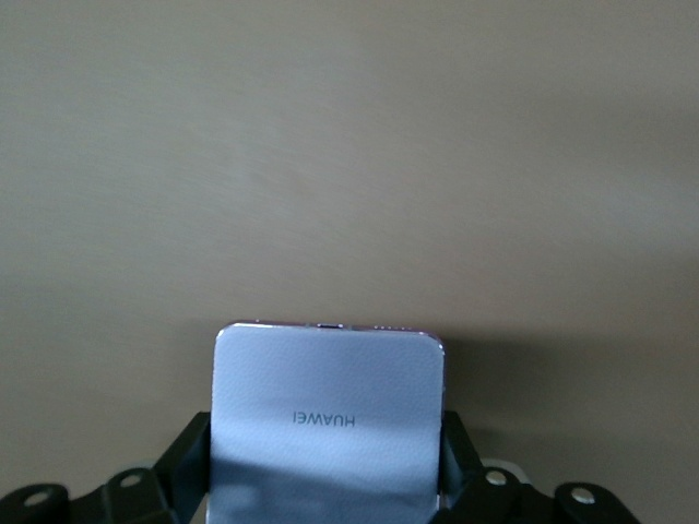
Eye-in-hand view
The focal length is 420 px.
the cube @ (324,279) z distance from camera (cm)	No cube visible.
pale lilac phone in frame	Yes.
